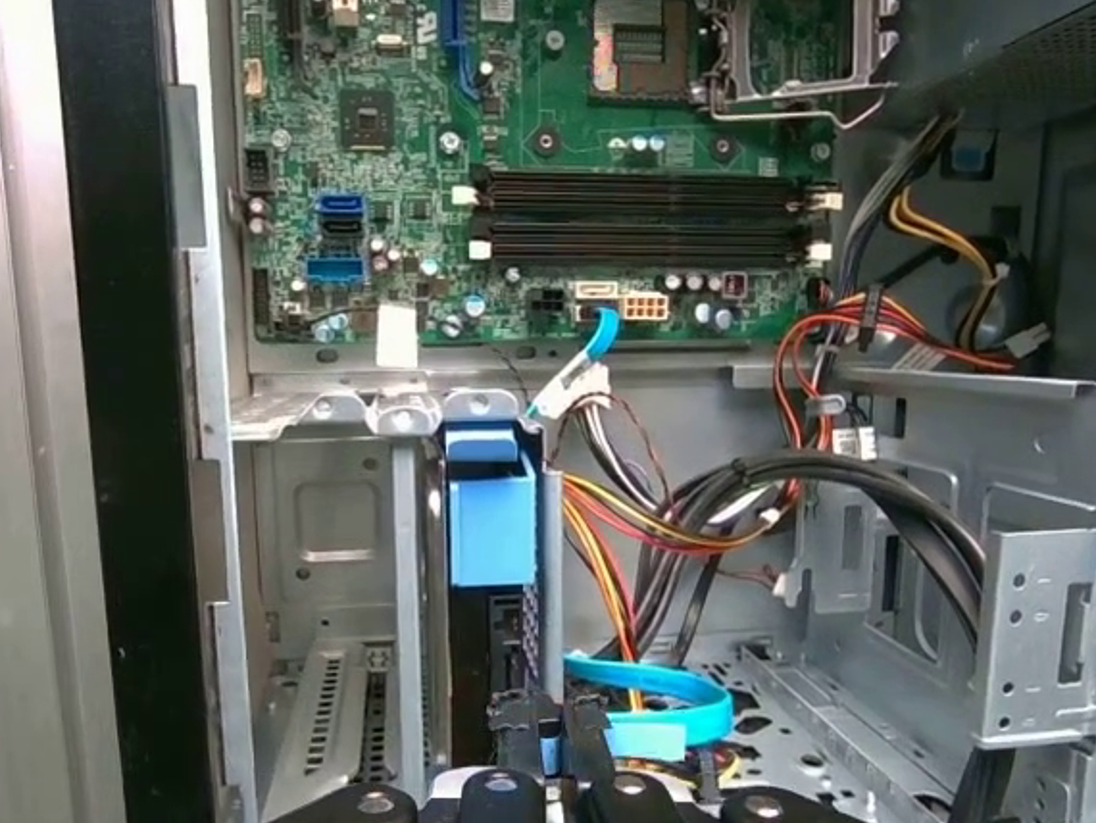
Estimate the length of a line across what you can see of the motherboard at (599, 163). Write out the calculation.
Real span ≈ 24.2 cm
Edge pixels: (243, 163), (829, 163)
Span in the image = 829 - 243 = 586 px
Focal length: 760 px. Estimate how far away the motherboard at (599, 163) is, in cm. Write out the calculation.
Depth = focal length * real span / span in the image = 760 * 24.2 / 586 = 31.4 cm
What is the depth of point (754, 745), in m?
0.288
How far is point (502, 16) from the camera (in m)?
0.300
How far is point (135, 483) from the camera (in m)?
0.156
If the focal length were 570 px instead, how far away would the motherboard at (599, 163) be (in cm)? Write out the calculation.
Depth = focal length * real span / span in the image = 570 * 24.2 / 586 = 23.5 cm
